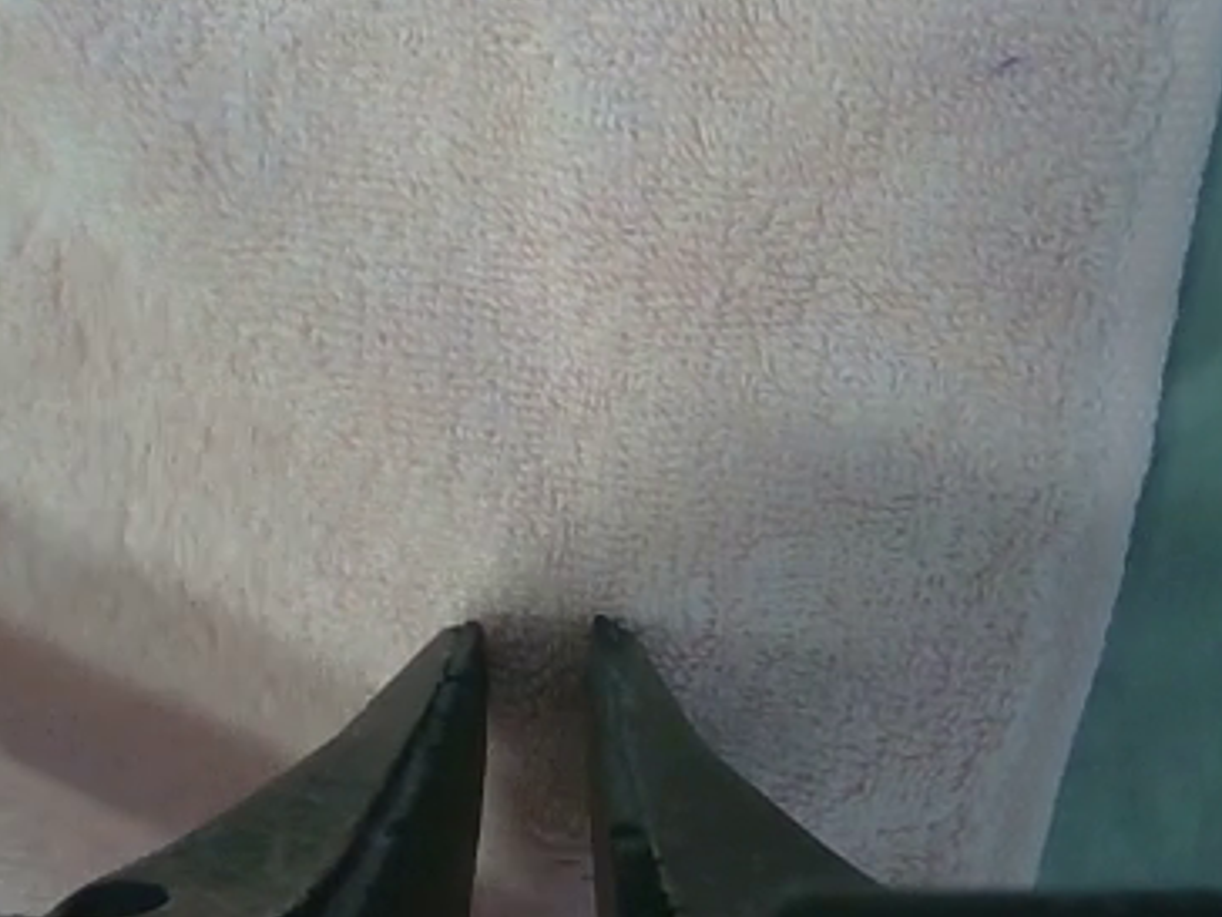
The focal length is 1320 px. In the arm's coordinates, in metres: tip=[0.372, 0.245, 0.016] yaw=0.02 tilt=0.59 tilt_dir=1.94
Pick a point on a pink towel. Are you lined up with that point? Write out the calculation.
Pink towel: pixel (162, 206)
Where the gripper would land: (534, 664)
Offset right in the picture ≈ -0.038 m
Offset up in the picture ≈ 0.050 m
Picture right, in the arm's axes = (cos(yaw), sin(yaw)) = (cos(0.02), sin(0.02)) = (1.000, 0.020)
Picture up, in the arm's axes = (-sin(yaw), cos(yaw)) = (-0.020, 1.000)
Move = offset right * picture right + offset up * picture up = -0.038 * (1.000, 0.020) + 0.050 * (-0.020, 1.000) = (-0.039, 0.049) m
Target = tip + move = (0.372, 0.245) + (-0.039, 0.049) = (0.333, 0.294) m
Length of the move = sqrt((-0.039)^2 + 0.049^2) = 0.063 m
Lined up (within 0.02 m)? 0.063 >= 0.02, so no
